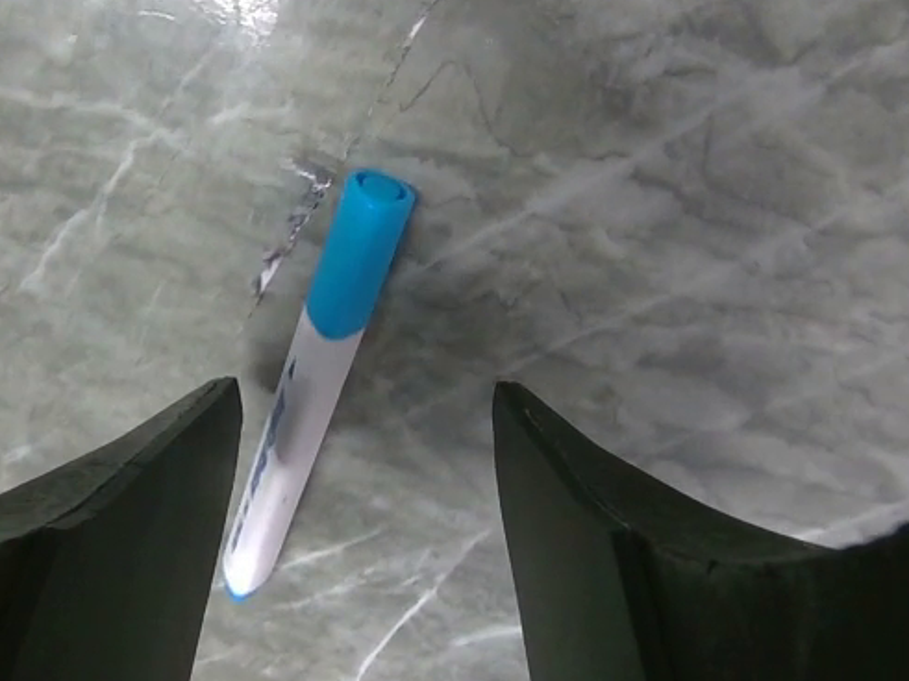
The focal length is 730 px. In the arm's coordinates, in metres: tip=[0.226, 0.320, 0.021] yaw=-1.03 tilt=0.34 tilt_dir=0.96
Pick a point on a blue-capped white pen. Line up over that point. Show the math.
Blue-capped white pen: at (306, 378)
Where the gripper would land: (368, 376)
Offset right in the picture ≈ -0.011 m
Offset up in the picture ≈ 0.004 m
Picture right, in the arm's axes = (cos(yaw), sin(yaw)) = (cos(-1.03), sin(-1.03)) = (0.515, -0.857)
Picture up, in the arm's axes = (-sin(yaw), cos(yaw)) = (0.857, 0.515)
Move = offset right * picture right + offset up * picture up = -0.011 * (0.515, -0.857) + 0.004 * (0.857, 0.515) = (-0.002, 0.011) m
Goal = tip + move = (0.226, 0.320) + (-0.002, 0.011) = (0.224, 0.331) m
Distance to move = sqrt((-0.002)^2 + 0.011^2) = 0.011 m
Lined up before the move (within 0.02 m)? 0.011 < 0.02, so yes
